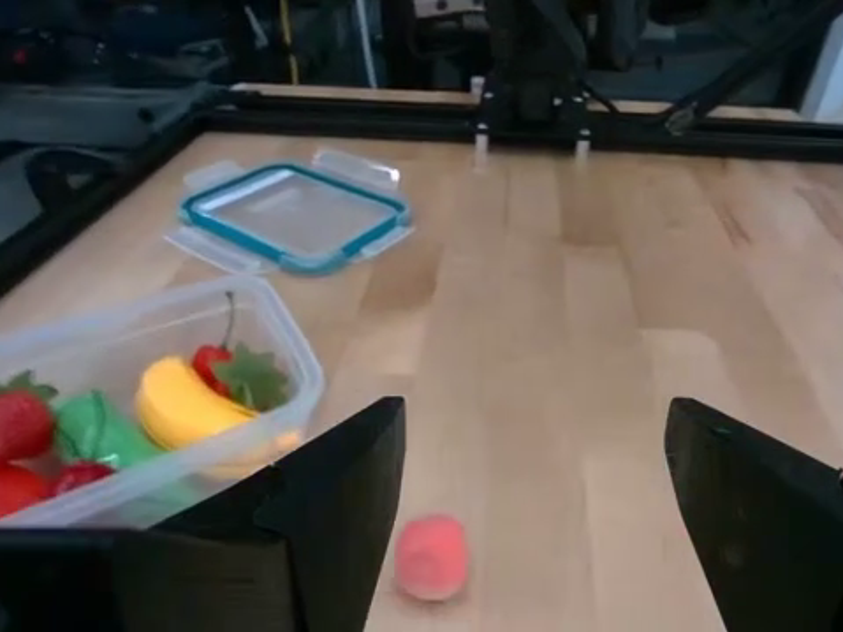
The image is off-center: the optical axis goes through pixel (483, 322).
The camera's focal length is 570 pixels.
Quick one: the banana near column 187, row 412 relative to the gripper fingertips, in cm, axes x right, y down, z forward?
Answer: -14.7, 2.3, 15.2
